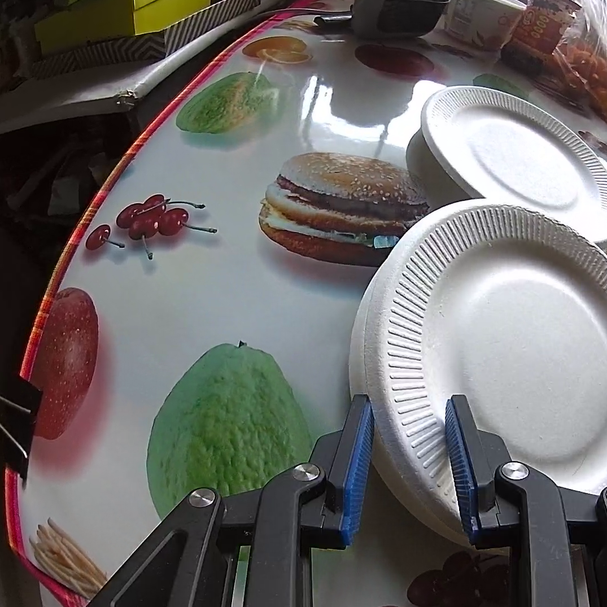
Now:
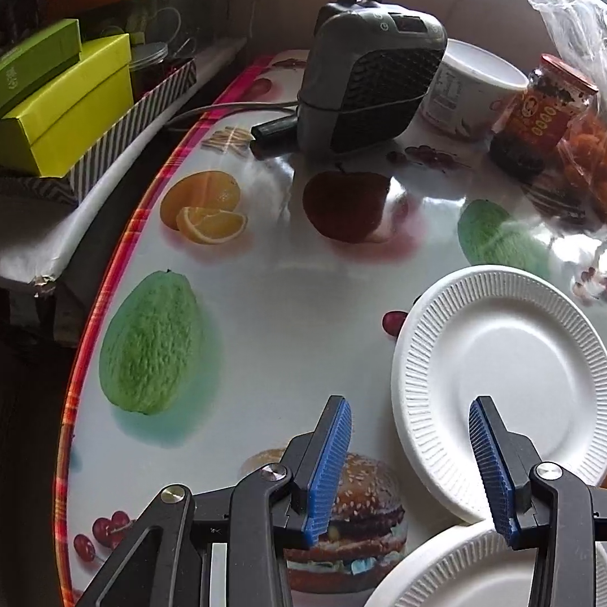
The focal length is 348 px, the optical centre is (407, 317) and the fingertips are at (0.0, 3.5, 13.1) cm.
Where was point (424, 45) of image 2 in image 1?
out of view
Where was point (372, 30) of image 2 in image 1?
out of view
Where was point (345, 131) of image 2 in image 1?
[388, 15]
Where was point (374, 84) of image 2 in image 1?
out of view
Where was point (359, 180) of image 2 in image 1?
[398, 51]
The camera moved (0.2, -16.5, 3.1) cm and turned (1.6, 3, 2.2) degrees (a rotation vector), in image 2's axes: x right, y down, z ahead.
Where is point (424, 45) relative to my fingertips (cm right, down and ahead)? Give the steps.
Match in image 1: out of view, so can't triangulate
Estimated depth ≈ 19.7 cm
Right of the camera ≈ 1.2 cm
Down from the camera ≈ -19.9 cm
Offset = (right, down, depth) - fingertips = (1.2, -19.9, 19.7) - (0.0, 3.5, 13.1) = (1.2, -23.4, 6.6) cm
Is that point where the fingertips would close? no
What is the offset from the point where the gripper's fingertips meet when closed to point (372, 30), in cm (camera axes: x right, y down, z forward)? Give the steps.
Match in image 1: out of view, so can't triangulate
Estimated depth ≈ 16.5 cm
Right of the camera ≈ -2.2 cm
Down from the camera ≈ -18.4 cm
Offset = (right, down, depth) - fingertips = (-2.2, -18.4, 16.5) - (0.0, 3.5, 13.1) = (-2.2, -21.9, 3.4) cm
Is that point where the fingertips would close? no
